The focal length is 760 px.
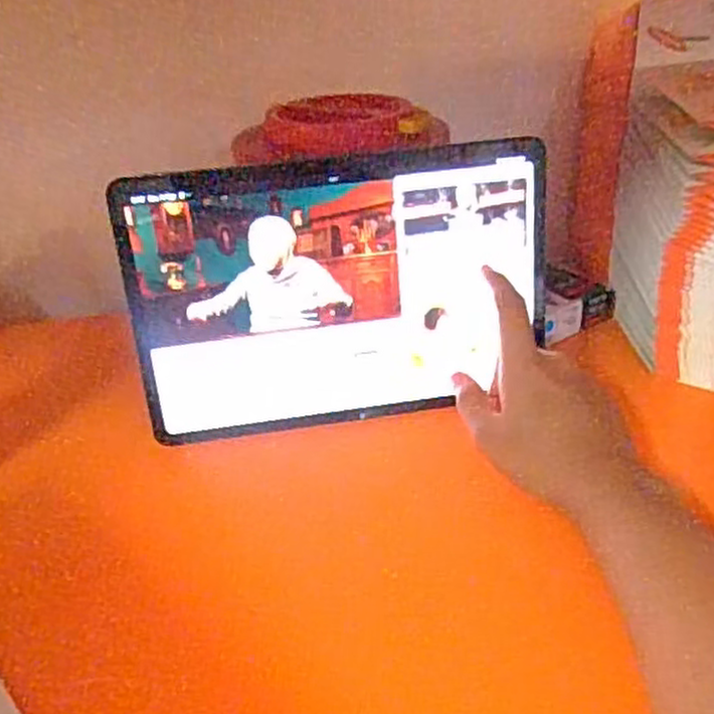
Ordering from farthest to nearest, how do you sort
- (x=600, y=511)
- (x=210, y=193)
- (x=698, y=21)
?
(x=698, y=21) → (x=210, y=193) → (x=600, y=511)

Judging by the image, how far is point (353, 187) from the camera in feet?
1.434

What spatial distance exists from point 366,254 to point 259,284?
6.5cm

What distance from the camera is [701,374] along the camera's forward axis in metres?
0.494

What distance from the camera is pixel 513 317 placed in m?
0.431

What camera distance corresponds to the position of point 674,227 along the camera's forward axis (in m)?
0.481

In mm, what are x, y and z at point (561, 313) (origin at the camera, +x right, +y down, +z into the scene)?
(150, -32, 560)

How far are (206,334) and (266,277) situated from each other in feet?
0.165

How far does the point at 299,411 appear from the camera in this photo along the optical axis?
481 millimetres

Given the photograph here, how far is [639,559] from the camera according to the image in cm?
36.2

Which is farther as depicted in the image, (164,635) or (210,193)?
(164,635)

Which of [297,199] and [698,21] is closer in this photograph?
[297,199]

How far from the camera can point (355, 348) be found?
18.64 inches

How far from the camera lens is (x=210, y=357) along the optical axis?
1.512 feet

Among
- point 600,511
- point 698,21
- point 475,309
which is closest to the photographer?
point 600,511

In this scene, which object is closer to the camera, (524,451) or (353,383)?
(524,451)

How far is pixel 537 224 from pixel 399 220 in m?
0.086

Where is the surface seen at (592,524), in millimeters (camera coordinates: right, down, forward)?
(115, 82, 372)

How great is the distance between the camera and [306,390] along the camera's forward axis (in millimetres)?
478

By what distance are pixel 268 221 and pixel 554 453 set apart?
204mm

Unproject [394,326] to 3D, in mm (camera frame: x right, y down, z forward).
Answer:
(23, -19, 470)

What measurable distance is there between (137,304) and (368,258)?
5.45 inches

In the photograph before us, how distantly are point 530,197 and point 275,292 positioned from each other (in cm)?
16.2
